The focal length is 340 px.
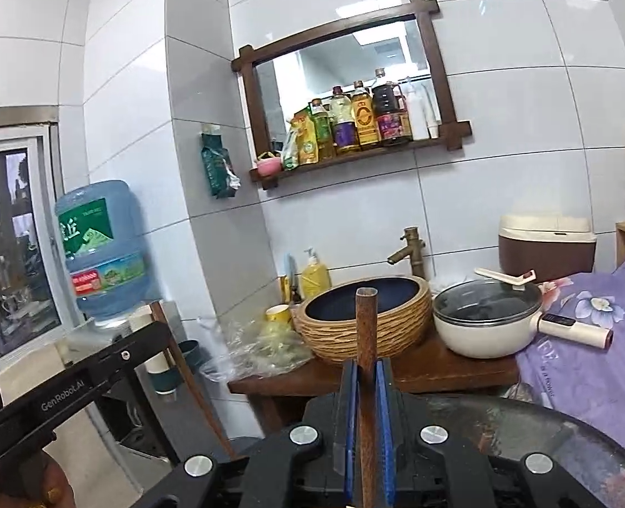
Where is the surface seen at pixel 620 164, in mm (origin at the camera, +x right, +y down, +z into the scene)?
(1026, -340, 785)

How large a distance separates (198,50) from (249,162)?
483mm

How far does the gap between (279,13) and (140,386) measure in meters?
1.387

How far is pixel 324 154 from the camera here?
3.589ft

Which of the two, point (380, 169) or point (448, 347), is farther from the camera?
point (380, 169)

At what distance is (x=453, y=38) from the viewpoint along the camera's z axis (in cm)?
92.2

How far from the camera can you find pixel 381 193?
113.5 centimetres

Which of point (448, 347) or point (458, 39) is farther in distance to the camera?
point (458, 39)

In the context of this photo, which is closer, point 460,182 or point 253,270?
point 460,182

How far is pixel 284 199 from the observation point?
126.9 centimetres

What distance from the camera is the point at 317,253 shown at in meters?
1.267

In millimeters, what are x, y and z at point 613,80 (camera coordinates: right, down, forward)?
(998, -645, 720)

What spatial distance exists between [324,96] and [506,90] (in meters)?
0.614

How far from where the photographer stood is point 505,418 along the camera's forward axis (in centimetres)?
50.2

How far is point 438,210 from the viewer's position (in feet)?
3.531

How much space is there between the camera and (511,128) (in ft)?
3.027

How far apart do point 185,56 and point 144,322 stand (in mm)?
836
